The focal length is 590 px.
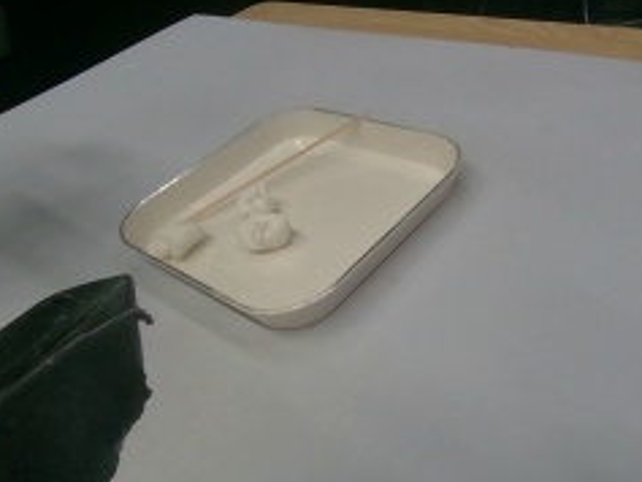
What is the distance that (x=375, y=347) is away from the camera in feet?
0.796

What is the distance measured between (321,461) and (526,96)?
273 millimetres

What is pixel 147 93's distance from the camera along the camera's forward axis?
0.531m

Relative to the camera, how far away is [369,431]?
0.696 feet

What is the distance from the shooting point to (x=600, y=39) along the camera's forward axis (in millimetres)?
450

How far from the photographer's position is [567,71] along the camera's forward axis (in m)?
0.385

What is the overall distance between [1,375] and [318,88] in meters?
0.413

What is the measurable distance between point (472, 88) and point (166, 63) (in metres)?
0.318

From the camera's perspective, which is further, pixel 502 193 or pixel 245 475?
pixel 502 193

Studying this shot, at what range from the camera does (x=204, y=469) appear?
0.219 meters

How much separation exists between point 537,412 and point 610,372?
32 mm

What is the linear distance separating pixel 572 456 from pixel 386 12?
1.719 feet

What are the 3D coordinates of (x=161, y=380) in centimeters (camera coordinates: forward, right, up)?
(25.9, -6.9, -6.1)

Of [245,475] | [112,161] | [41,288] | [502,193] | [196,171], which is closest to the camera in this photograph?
[245,475]

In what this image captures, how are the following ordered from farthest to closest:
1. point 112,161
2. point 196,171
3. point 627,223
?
point 112,161 > point 196,171 > point 627,223

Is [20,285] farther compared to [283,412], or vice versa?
[20,285]

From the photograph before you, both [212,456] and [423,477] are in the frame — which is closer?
[423,477]

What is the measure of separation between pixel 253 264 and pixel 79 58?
75.0cm

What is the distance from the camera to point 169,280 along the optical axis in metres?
0.313

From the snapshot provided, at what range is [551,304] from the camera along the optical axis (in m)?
0.236

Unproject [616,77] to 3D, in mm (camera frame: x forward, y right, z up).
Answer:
(364, 188, 104)

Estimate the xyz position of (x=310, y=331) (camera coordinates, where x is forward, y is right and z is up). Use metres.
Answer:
(0.259, -0.004, -0.040)

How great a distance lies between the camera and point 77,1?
3.006ft
